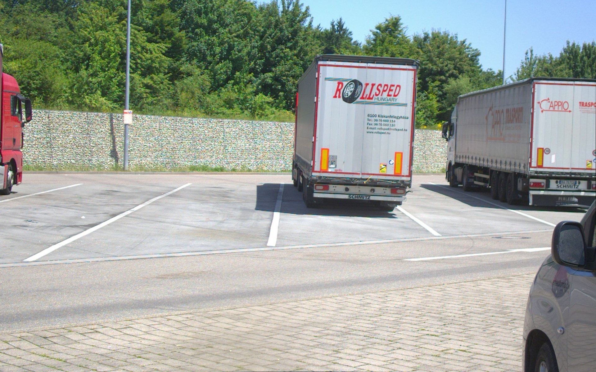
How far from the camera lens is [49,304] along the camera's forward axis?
10.9 metres

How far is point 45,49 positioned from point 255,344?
43532 millimetres

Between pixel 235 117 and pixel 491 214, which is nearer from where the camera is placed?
pixel 491 214

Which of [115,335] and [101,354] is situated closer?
[101,354]

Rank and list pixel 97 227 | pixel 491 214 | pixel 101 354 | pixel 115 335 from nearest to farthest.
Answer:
pixel 101 354, pixel 115 335, pixel 97 227, pixel 491 214

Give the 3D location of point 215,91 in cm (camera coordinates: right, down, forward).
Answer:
(-423, -475, 5584)

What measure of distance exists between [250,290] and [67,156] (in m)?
35.3

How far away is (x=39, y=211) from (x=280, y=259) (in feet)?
31.1

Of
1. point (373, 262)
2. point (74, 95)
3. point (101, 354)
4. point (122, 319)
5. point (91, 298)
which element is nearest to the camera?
point (101, 354)

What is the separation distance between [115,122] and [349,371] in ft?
138

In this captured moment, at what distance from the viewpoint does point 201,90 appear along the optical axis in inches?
2171

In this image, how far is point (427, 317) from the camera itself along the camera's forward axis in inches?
378

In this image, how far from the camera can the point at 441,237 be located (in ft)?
72.8

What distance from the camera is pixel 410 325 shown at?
360 inches

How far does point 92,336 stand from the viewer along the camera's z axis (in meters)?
8.03

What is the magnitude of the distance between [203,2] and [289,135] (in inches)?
340

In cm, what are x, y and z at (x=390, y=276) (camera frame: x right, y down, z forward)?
(124, 123, 1401)

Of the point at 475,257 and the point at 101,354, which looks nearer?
the point at 101,354

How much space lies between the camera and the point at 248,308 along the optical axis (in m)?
10.2

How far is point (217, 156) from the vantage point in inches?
2057

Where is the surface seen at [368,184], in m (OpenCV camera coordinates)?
(2.05, 0.06, 30.18)

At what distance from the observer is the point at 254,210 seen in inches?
1068

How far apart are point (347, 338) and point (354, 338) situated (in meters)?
0.09
